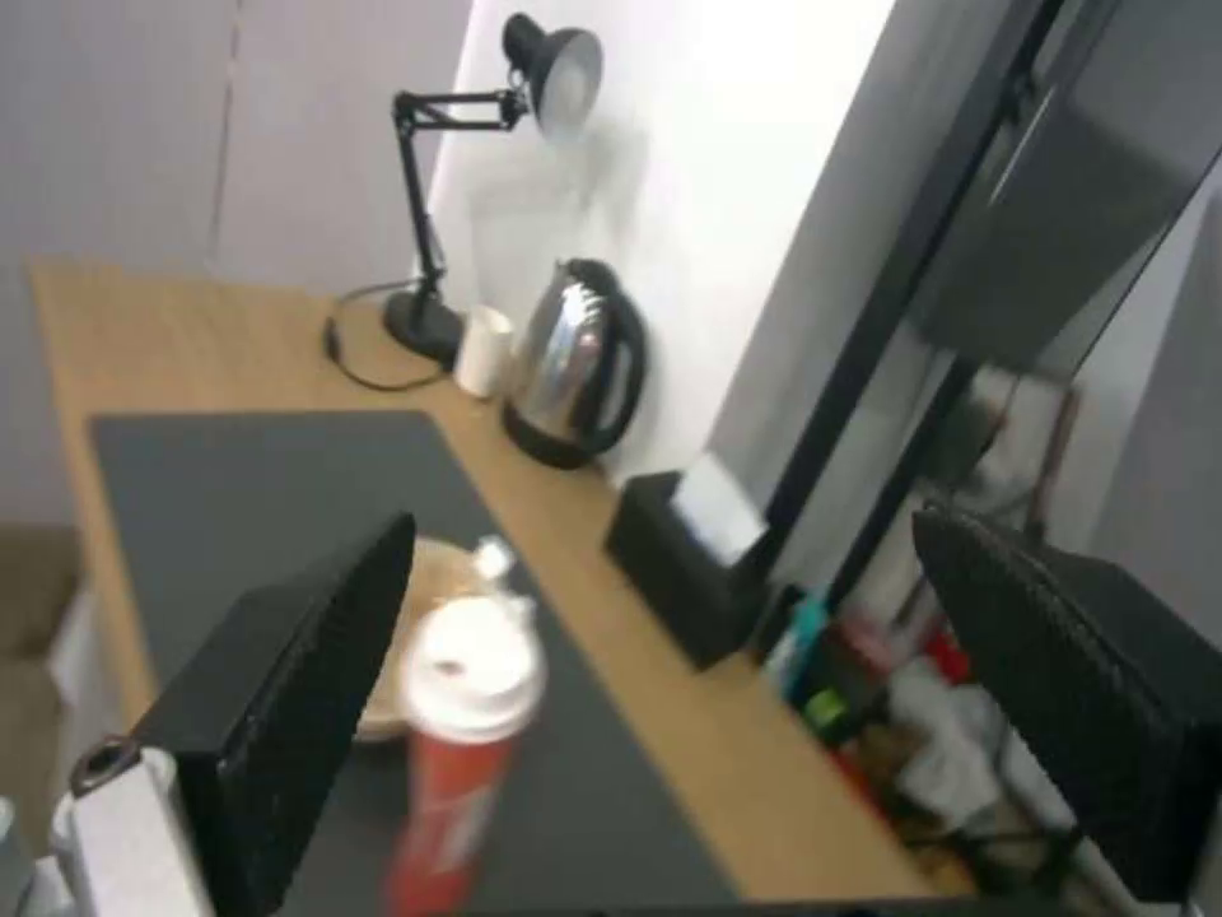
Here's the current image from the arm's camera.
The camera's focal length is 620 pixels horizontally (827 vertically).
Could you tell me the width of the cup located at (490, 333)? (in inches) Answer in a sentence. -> A grasp on the cup located at (490, 333) requires a jaw opening of about 3.0 in.
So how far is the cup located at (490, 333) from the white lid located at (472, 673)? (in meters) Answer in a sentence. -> The distance separating the cup located at (490, 333) and the white lid located at (472, 673) is roughly 0.663 m.
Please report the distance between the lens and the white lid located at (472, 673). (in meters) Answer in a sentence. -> From the lens, the white lid located at (472, 673) is about 0.372 m away.
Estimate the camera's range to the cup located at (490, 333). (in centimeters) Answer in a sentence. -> Looking through the camera, the cup located at (490, 333) is about 97.8 cm away.
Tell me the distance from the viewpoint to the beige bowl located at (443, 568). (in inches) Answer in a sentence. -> Looking through the camera, the beige bowl located at (443, 568) is about 24.5 in away.
